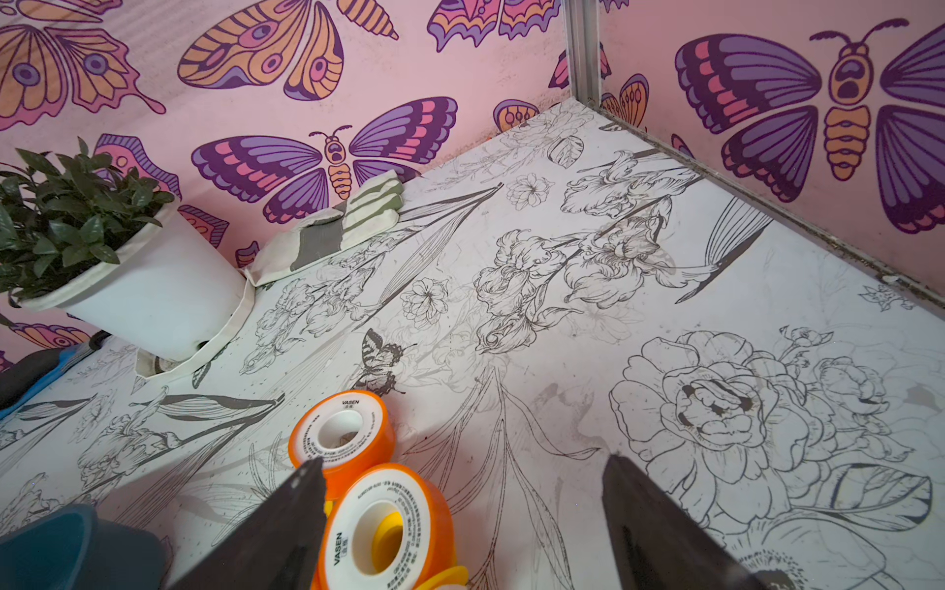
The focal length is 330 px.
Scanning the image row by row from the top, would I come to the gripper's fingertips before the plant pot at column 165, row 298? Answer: No
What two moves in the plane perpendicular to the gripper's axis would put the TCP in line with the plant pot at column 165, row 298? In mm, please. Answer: Left by 335 mm; down by 85 mm
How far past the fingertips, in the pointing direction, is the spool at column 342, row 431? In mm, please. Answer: ~126 mm
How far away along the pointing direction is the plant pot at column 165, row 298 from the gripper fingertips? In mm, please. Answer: ~260 mm
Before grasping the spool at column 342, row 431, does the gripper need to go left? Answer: Yes
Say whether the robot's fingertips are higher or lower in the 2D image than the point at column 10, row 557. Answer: Higher
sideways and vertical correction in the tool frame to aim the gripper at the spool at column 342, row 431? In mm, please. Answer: Left by 98 mm; down by 124 mm
